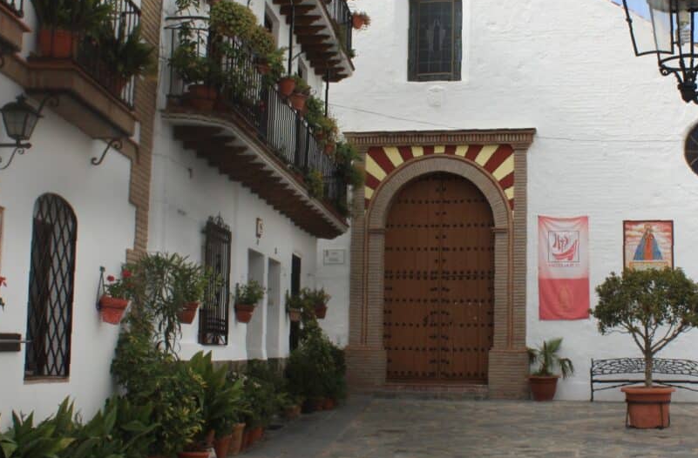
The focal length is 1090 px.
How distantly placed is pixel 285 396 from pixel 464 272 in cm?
675

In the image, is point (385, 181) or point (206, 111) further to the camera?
point (385, 181)

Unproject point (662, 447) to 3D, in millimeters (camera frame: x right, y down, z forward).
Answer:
(3647, 2544, 12496)

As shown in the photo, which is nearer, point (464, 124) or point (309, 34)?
point (309, 34)

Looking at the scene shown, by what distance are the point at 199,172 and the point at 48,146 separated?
3.71 metres

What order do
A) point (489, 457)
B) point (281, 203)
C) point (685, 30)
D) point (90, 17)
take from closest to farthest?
point (685, 30)
point (90, 17)
point (489, 457)
point (281, 203)

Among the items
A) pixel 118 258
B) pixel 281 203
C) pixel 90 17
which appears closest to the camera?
pixel 90 17

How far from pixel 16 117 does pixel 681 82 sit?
425cm

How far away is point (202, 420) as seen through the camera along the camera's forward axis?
9.97 m

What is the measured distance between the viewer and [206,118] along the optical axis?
10672 mm

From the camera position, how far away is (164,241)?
10864 millimetres

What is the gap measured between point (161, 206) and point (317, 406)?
20.5 ft

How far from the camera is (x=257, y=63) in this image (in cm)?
1191

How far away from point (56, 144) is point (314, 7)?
775 centimetres

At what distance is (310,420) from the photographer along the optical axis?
14906 mm

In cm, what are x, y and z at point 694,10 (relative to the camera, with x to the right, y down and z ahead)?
(183, -115, 564)

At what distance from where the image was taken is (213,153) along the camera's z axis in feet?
38.8

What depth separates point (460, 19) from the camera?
20.5m

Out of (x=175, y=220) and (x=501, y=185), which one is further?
(x=501, y=185)

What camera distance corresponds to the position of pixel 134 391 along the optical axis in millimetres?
9513

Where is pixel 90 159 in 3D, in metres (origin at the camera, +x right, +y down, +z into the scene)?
(-2.09, -0.56, 9.10)

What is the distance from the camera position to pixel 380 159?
66.6ft

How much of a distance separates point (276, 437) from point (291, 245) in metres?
4.87
